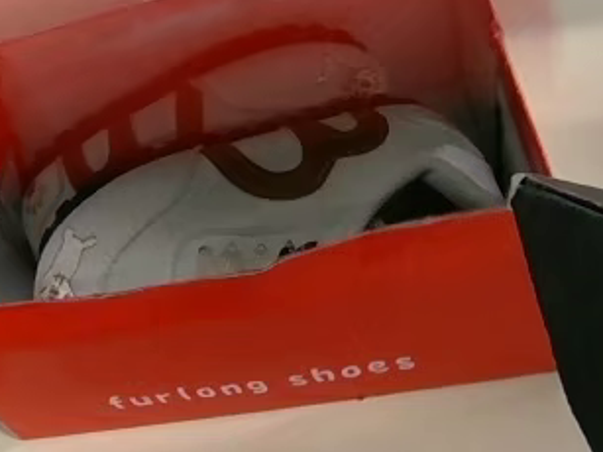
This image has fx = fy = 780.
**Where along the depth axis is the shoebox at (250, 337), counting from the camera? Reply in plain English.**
The distance between the camera and the shoebox at (250, 337) comes out to 23.2 centimetres.

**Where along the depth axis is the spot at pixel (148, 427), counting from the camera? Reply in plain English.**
The distance between the camera and the spot at pixel (148, 427) comes out to 26.6 centimetres.

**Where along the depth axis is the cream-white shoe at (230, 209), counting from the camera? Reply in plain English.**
The distance between the camera and the cream-white shoe at (230, 209) comes out to 25.7 centimetres.

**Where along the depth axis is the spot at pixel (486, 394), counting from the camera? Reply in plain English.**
The distance between the camera and the spot at pixel (486, 394) comes out to 23.6 centimetres.

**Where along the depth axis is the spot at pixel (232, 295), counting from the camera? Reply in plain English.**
The distance between the camera and the spot at pixel (232, 295) comes out to 21.7 centimetres.

